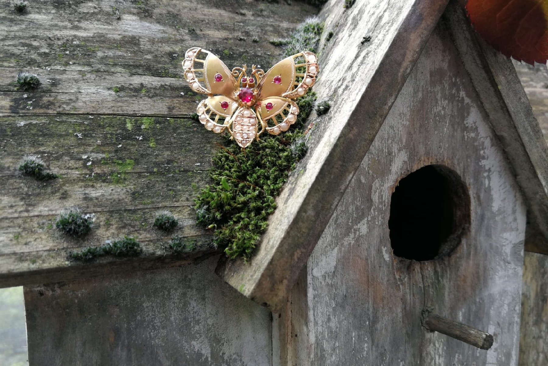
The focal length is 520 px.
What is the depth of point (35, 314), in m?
0.168
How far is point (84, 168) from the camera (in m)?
0.160
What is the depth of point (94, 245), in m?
0.150
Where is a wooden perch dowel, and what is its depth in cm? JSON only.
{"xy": [456, 330], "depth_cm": 18.7}
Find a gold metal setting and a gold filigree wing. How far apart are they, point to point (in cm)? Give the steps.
Gold metal setting: at (248, 93), depth ≈ 17.2 cm
Gold filigree wing: at (290, 77), depth ≈ 17.2 cm
Gap across the image ≈ 1.5 cm
Depth gap = 17.2 - 17.2 = 0.0 cm
Straight-line distance = √(gap across the image² + depth gap²) = √(1.5² + 0.0²) = 1.5 cm
